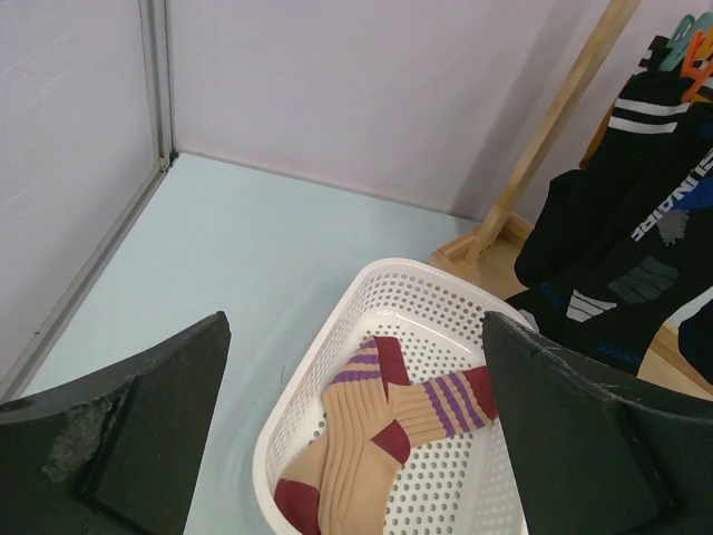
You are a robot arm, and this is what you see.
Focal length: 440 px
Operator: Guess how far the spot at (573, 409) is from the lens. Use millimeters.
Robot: About 87 mm.
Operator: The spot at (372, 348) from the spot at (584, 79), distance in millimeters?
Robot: About 426 mm.
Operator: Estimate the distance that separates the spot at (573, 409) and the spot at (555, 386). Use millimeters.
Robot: About 8 mm.
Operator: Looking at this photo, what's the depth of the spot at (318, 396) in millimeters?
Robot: About 484 mm.
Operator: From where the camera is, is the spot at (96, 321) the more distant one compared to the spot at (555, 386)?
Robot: Yes.
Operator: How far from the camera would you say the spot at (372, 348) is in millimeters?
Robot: About 532 mm.
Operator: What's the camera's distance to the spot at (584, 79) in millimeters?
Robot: About 538 mm.
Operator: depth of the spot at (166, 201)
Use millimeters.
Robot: About 644 mm.
